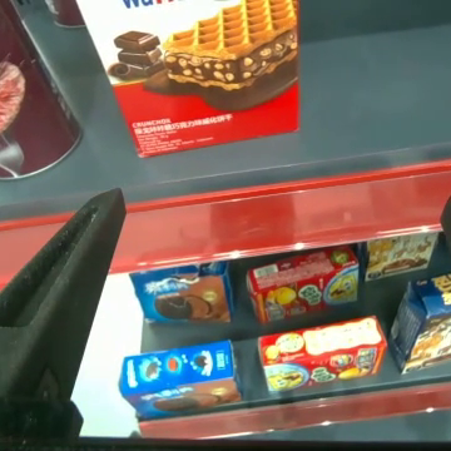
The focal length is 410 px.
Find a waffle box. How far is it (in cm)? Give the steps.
Location: (198, 55)
Edge pixels: (108, 78), (297, 78)
Span in pixels = 297 - 108 = 189 px
Actual span ≈ 9.1 cm
Depth = focal length · actual span / span in pixels = 410 · 9.1 / 189 = 19.7 cm
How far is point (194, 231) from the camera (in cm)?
21.3
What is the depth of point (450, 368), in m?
0.51
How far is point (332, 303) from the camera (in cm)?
56.9
